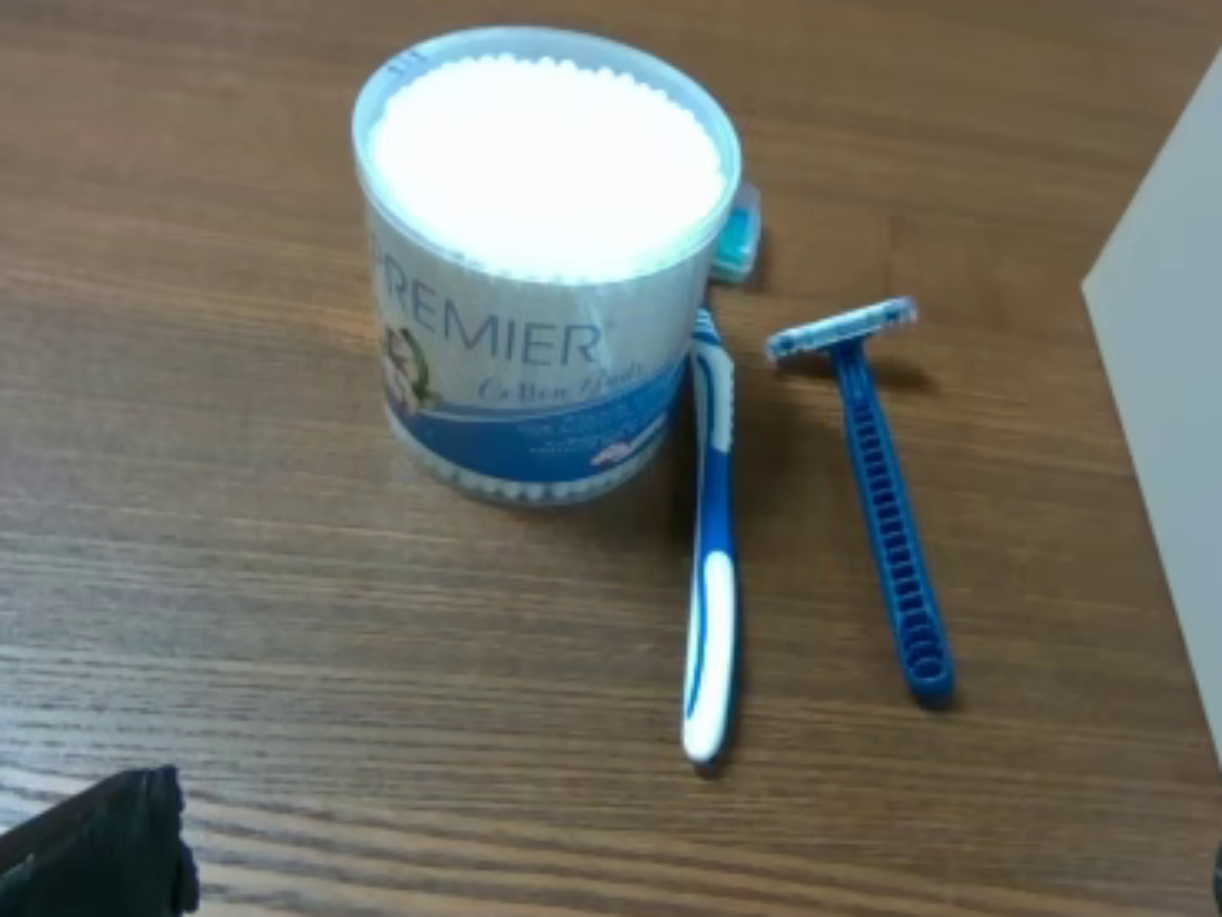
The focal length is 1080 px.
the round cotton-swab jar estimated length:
10.7 cm
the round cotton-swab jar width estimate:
6.7 cm
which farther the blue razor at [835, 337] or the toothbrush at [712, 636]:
The blue razor
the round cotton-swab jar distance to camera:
22.0 cm
